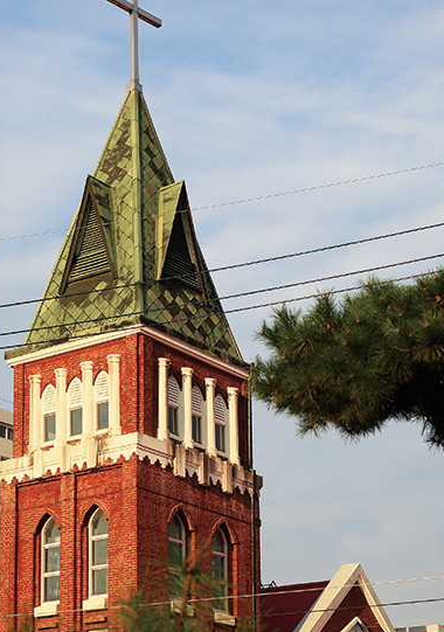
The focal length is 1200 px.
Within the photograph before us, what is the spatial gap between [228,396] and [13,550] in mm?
7389

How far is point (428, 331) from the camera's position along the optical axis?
50.5ft

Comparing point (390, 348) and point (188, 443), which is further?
point (188, 443)

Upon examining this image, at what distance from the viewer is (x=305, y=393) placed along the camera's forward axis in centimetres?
1691

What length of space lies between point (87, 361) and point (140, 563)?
598cm

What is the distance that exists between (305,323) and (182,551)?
14.9m

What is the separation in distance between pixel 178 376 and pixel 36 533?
557cm

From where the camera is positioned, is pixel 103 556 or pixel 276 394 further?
pixel 103 556

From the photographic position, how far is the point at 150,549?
29.4m

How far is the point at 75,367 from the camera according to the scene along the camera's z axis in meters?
32.4

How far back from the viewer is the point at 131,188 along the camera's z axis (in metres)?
34.3

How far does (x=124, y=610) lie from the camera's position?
6353 millimetres

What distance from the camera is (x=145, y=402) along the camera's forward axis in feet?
101

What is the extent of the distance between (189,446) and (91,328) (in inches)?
161

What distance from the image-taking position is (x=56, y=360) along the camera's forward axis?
32917 mm

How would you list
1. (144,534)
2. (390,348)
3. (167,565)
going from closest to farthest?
(167,565) → (390,348) → (144,534)

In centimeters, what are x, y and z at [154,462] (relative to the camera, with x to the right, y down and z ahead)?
(-170, 369, 3046)

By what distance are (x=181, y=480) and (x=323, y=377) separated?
15458mm

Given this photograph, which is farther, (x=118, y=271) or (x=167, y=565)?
(x=118, y=271)

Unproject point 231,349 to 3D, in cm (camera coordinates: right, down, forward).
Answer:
(29, 99, 3505)

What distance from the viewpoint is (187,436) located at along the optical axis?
32088mm

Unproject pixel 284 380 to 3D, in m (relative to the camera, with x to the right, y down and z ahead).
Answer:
(0.89, 0.91, 17.09)

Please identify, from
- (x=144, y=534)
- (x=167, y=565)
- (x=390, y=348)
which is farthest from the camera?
(x=144, y=534)
